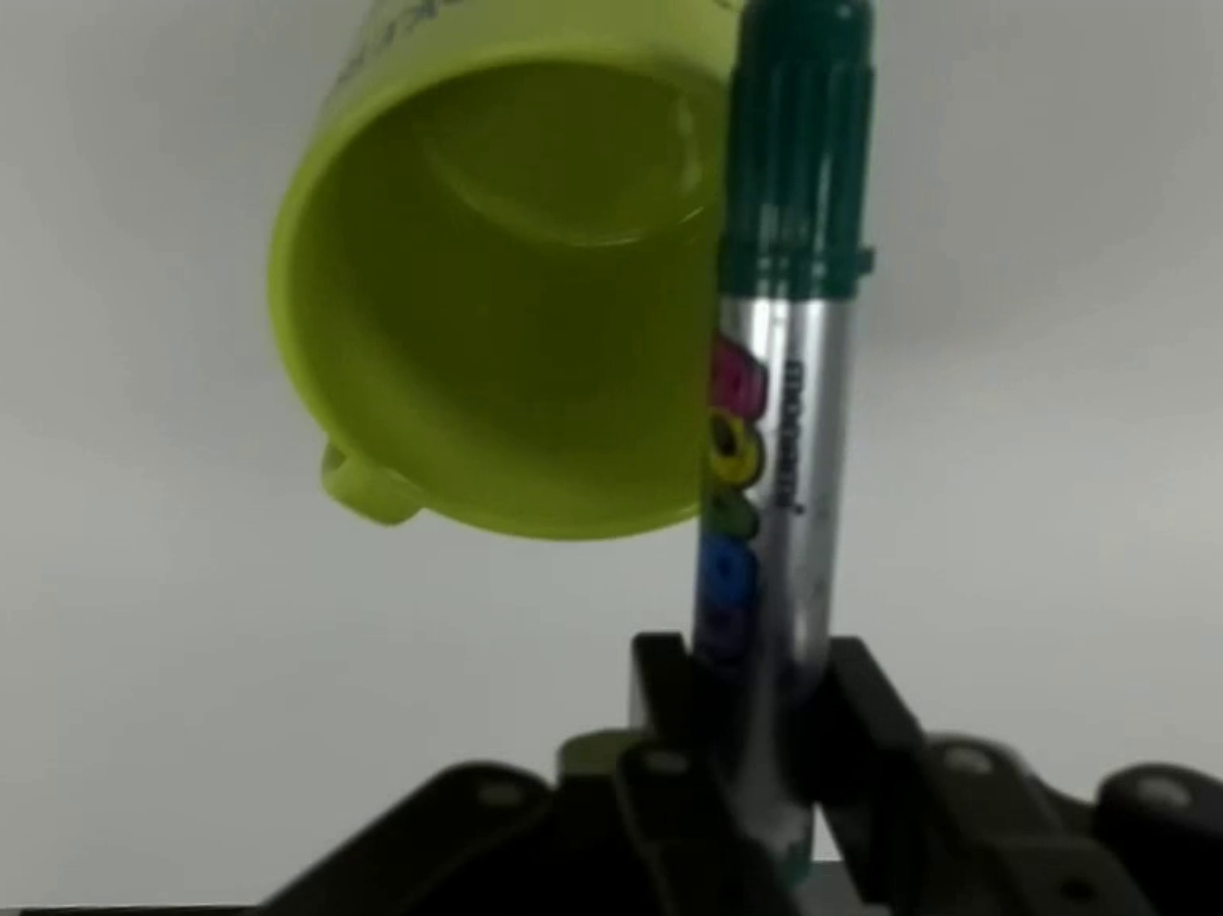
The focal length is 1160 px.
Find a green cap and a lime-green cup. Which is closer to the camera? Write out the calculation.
Green cap: at (798, 256), depth: about 13.3 cm
Lime-green cup: at (494, 240), depth: about 25.5 cm
Comparison: 13.3 < 25.5
Answer: green cap
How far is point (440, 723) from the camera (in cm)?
41.9
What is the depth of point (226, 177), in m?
0.265
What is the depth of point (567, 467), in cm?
21.3
